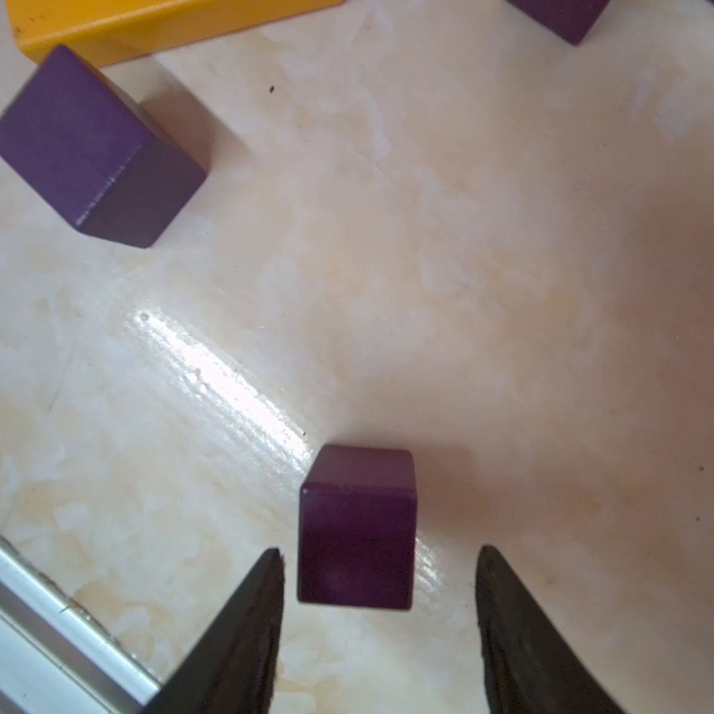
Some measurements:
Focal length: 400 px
Input: Viewed in portrait after a clockwise quarter-turn, does the long yellow block at column 112, row 31 lie toward the bottom or top?
A. top B. bottom
Output: A.
Input: If a finger tracing straight across the picture must touch the long yellow block at column 112, row 31 before the purple cube at column 358, row 489, does it start from the left or right?
A. right B. left
Output: B.
